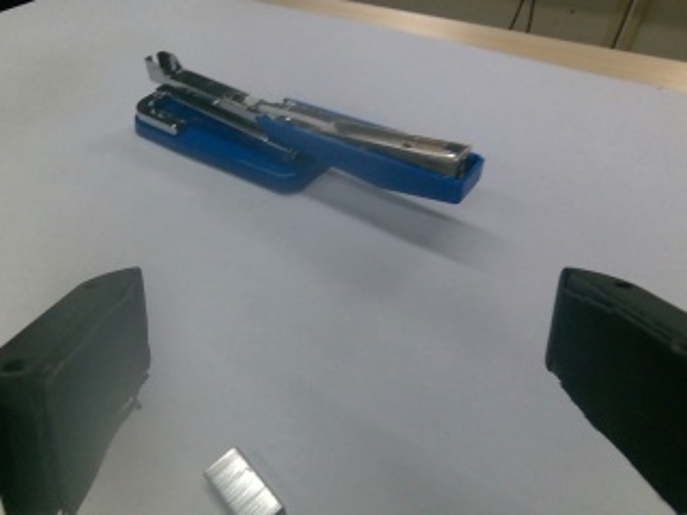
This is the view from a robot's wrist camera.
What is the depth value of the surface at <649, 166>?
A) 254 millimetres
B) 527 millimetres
A) 254 millimetres
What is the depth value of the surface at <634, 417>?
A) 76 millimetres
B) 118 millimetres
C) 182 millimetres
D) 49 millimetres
A) 76 millimetres
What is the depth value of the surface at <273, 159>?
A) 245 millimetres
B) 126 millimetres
A) 245 millimetres
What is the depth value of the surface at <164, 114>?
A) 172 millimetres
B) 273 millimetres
B) 273 millimetres
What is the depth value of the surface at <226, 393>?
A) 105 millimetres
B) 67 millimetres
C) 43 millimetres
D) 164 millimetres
D) 164 millimetres
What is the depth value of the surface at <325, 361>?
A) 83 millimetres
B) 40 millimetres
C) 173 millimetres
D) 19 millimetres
C) 173 millimetres
